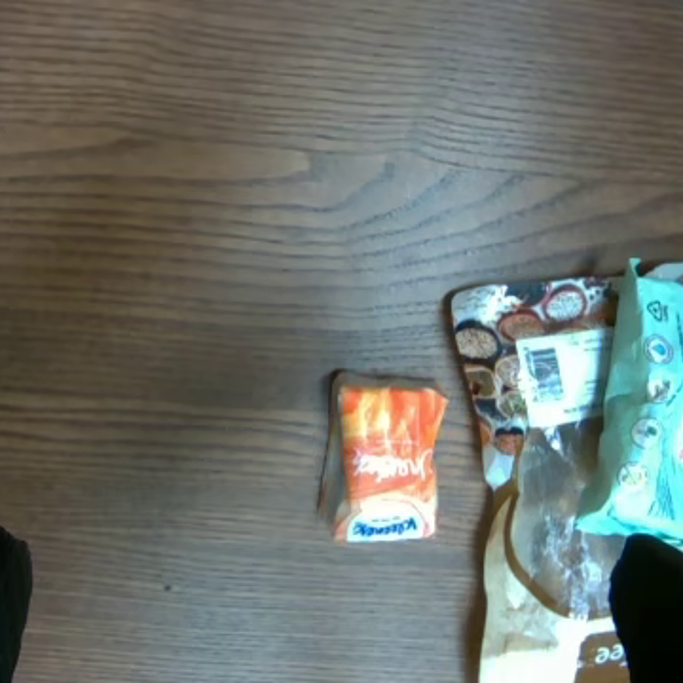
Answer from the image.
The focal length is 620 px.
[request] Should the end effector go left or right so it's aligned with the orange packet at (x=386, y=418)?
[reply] right
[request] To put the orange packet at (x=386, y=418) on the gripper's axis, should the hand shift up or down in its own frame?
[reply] down
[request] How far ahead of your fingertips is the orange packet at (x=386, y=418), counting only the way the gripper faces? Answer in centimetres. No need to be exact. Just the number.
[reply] 16
